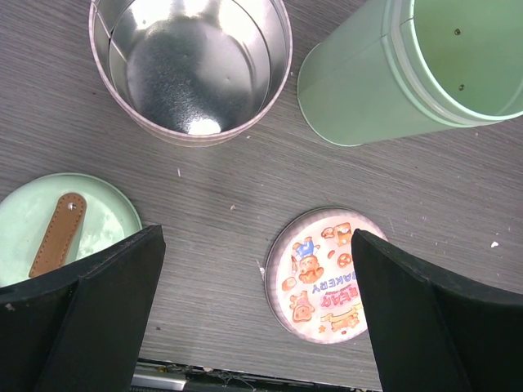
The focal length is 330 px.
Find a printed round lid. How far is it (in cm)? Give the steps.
Pixel: (311, 282)
Opposite edges: (307, 339), (335, 209)
Apparent size = sqrt((335 - 307)^2 + (339 - 209)^2) = 133 px
Actual size ≈ 12.8 cm
Depth = focal length * actual size / apparent size = 330 * 12.8 / 133 = 31.8 cm
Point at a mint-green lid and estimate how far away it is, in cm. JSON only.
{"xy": [111, 220], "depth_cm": 25.1}
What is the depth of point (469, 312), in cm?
6.7
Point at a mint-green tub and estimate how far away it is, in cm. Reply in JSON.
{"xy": [411, 67], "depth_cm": 16.5}
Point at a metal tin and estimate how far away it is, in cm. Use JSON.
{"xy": [194, 69], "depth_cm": 27.8}
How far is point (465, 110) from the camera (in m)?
0.17
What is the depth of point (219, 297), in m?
0.30
